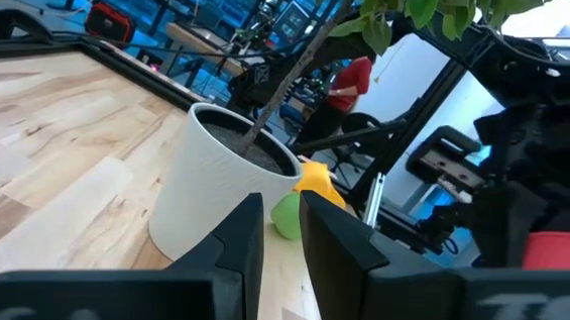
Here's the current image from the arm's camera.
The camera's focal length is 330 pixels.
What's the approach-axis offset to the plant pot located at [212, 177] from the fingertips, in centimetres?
Around 16.3 cm to go.

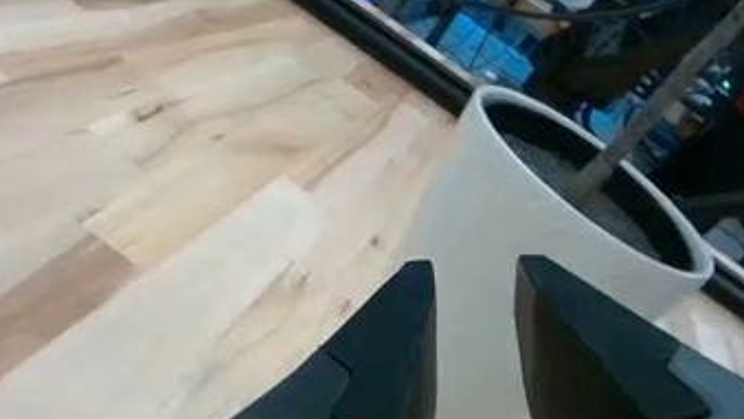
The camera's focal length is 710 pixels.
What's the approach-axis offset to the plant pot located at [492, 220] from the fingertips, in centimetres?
Around 16.2 cm to go.

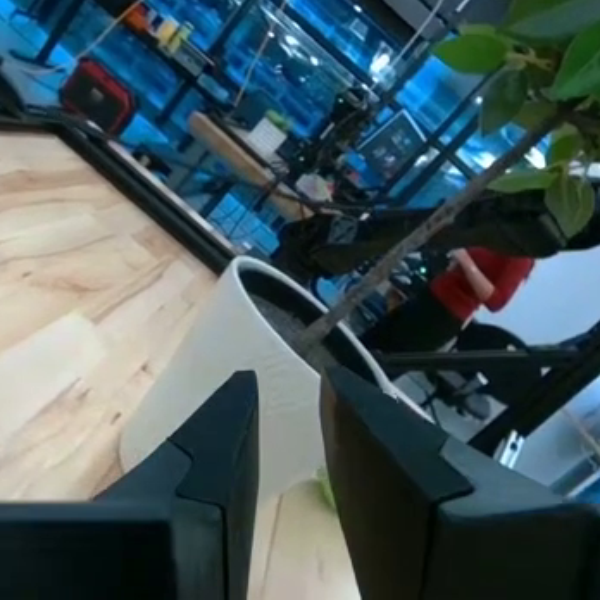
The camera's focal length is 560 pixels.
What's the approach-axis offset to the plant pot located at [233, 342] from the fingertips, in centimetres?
Around 16.9 cm to go.

